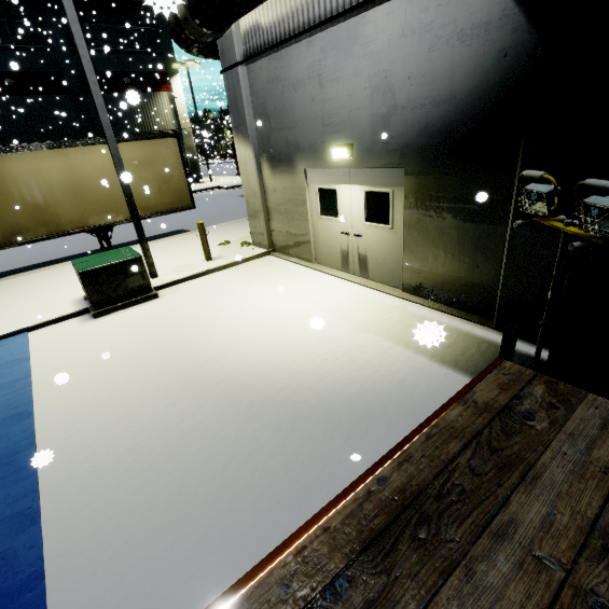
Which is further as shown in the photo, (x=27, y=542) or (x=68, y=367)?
(x=68, y=367)

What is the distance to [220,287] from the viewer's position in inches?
350

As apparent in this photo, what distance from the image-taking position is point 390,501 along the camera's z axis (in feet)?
3.88

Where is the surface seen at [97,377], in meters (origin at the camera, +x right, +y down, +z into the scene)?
(-3.46, 1.22, 5.75)

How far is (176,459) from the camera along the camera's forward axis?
13.3 ft

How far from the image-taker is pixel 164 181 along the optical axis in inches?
514

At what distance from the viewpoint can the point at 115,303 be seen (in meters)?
8.17

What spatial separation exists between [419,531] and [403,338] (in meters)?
4.93

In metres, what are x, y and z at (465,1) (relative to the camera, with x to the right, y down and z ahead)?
(2.18, -4.11, 4.69)

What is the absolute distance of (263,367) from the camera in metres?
5.53

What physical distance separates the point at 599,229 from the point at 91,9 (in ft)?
121

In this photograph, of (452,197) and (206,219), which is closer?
(452,197)

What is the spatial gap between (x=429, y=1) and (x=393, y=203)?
301 cm

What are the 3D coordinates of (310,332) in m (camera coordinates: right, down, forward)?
(0.11, 0.52, 6.34)

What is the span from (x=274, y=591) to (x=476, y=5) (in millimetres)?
6469

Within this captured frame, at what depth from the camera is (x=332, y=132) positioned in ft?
24.2

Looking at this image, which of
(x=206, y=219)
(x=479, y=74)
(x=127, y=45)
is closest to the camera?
(x=479, y=74)

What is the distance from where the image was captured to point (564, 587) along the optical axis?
0.92 meters

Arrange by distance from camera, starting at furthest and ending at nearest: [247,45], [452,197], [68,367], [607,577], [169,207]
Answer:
[169,207]
[247,45]
[68,367]
[452,197]
[607,577]

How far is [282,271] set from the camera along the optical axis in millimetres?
9453

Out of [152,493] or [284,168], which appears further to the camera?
[284,168]

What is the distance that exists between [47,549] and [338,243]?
7.33m

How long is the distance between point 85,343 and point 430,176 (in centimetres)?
727
